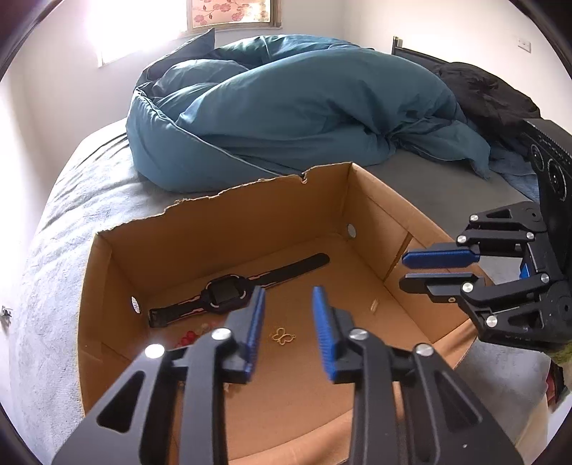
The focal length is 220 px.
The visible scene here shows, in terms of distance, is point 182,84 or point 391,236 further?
point 182,84

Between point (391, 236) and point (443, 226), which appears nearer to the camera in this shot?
point (391, 236)

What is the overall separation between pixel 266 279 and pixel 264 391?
128 mm

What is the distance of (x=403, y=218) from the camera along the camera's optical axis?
20.0cm

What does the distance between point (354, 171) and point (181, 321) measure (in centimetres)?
26.4

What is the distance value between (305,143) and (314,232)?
186mm

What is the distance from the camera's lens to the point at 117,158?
0.473m

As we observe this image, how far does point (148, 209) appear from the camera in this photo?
14.01 inches

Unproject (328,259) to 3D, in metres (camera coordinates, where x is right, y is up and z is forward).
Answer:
(0.054, -0.023, 0.284)

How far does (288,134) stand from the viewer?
359 mm

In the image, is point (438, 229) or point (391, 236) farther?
point (391, 236)

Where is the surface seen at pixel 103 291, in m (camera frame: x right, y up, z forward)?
(-0.157, -0.042, 0.137)

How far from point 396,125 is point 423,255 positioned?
1.582ft

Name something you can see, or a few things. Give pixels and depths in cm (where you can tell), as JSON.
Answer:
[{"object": "open cardboard box", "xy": [221, 215], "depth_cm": 21.6}, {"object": "grey sheet", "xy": [71, 222]}, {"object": "gold butterfly pendant", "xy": [283, 336], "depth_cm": 21.2}, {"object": "black watch", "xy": [229, 291], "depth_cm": 23.3}, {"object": "bunched teal duvet", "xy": [286, 107], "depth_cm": 32.7}]

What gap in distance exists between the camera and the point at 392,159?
52.9cm

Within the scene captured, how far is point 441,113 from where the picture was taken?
50.6 cm

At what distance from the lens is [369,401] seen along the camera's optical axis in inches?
1.84

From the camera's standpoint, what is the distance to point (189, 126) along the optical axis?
13.18 inches
